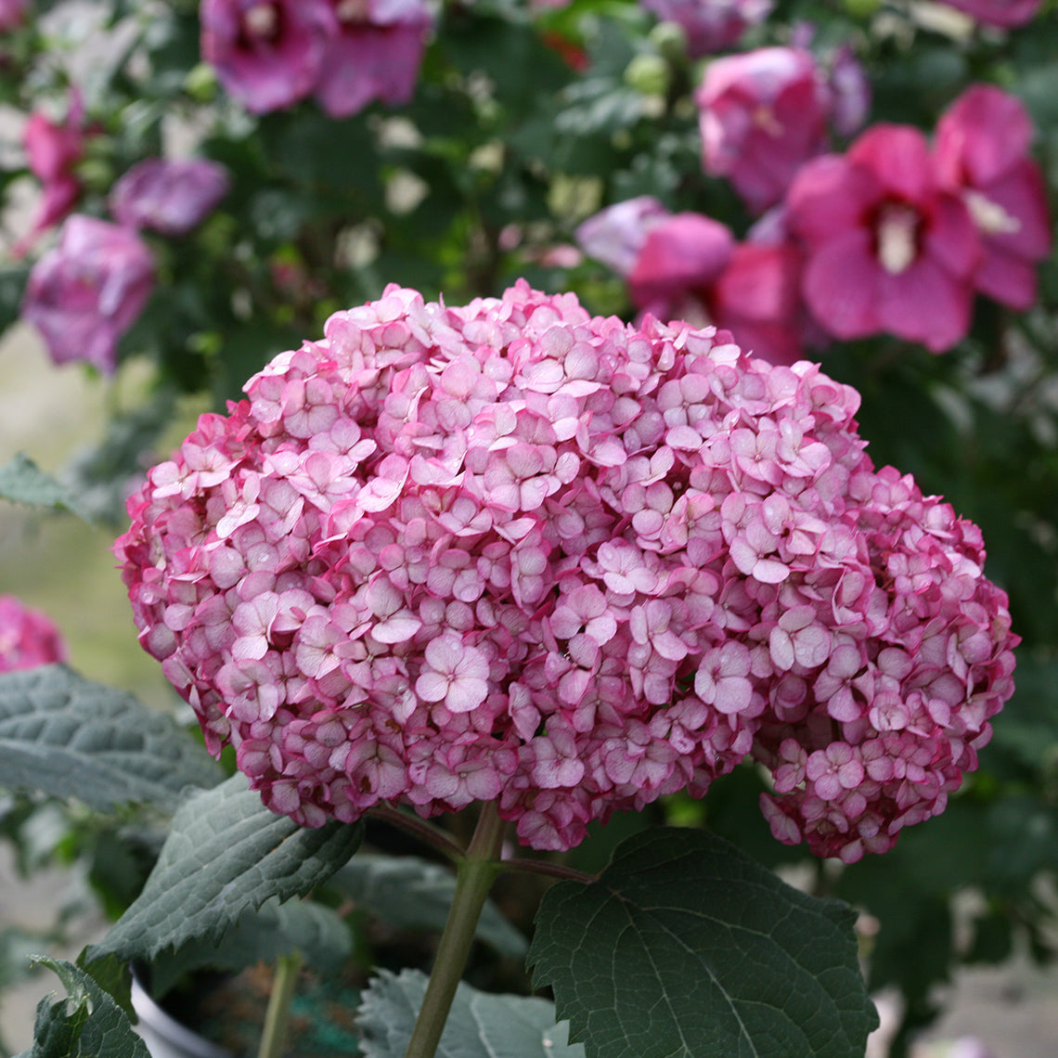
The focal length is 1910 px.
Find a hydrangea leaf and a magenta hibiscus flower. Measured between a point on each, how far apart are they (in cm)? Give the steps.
Hydrangea leaf: pixel (225, 870), depth ≈ 37.7 cm
Magenta hibiscus flower: pixel (885, 241), depth ≈ 60.7 cm
Gap across the image ≈ 23.5 cm
Depth gap = 60.7 - 37.7 = 23.0 cm
Straight-line distance = sqrt(gap across the image^2 + depth gap^2) = sqrt(23.5^2 + 23.0^2) = 32.9 cm
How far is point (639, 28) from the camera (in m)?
0.72
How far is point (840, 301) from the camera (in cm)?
61.9
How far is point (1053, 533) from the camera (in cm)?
82.7
